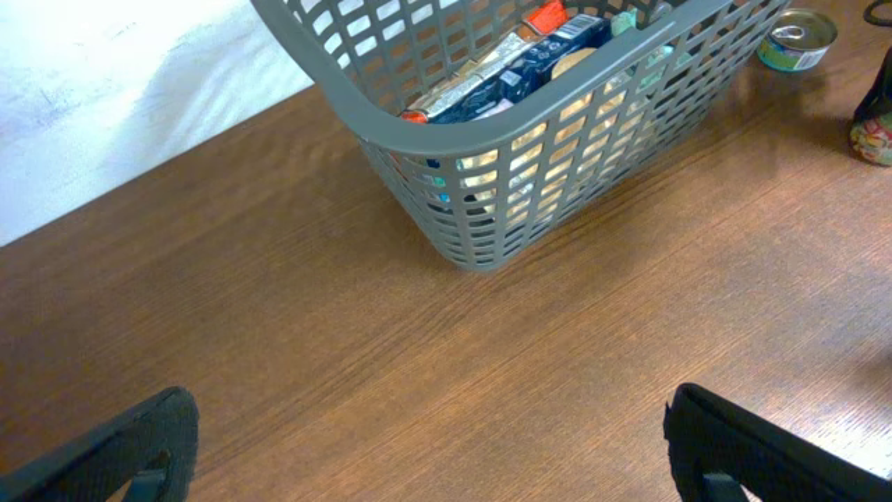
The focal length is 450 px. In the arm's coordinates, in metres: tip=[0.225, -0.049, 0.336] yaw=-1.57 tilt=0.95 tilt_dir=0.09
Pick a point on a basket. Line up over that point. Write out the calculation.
Basket: at (555, 148)
Going straight down, the gripper lands at: (491, 472)
Gap right in the image ≈ 0.055 m
Gap up in the image ≈ 0.187 m
Image right, in the arm's axes = (cos(yaw), sin(yaw)) = (cos(-1.57), sin(-1.57)) = (0.001, -1.000)
Image up, in the arm's axes = (-sin(yaw), cos(yaw)) = (1.000, 0.001)
Move = gap right · image right + gap up · image up = 0.055 · (0.001, -1.000) + 0.187 · (1.000, 0.001) = (0.187, -0.055) m
Goal = tip + move = (0.225, -0.049) + (0.187, -0.055) = (0.412, -0.104) m
Length of the move = √(0.187² + (-0.055)²) = 0.195 m
Lined up before the move (within 0.02 m)? 0.195 ≥ 0.02, so no
